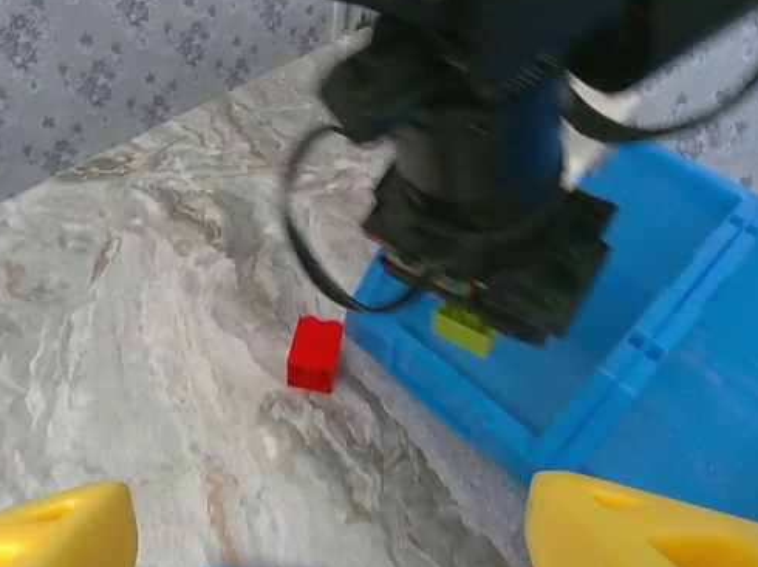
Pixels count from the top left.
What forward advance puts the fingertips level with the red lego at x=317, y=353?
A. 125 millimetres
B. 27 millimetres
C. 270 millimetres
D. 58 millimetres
C
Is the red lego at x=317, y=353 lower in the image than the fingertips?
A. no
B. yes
A
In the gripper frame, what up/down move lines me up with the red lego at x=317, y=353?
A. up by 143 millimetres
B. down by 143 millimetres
B
